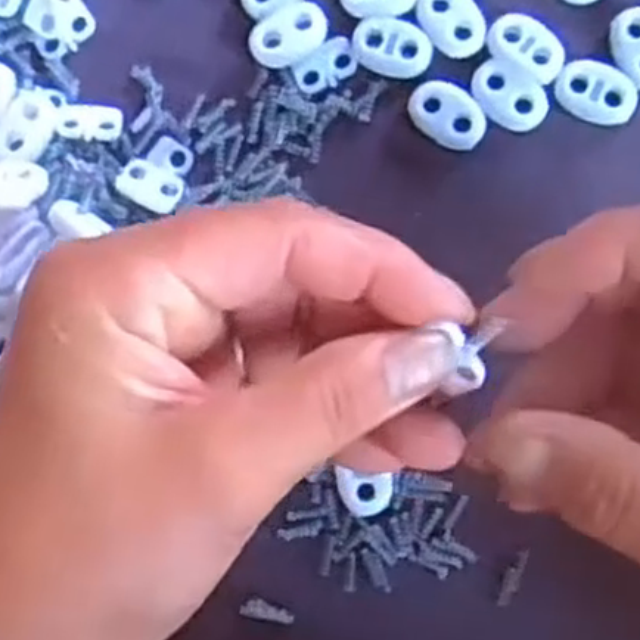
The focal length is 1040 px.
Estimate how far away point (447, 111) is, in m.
0.290
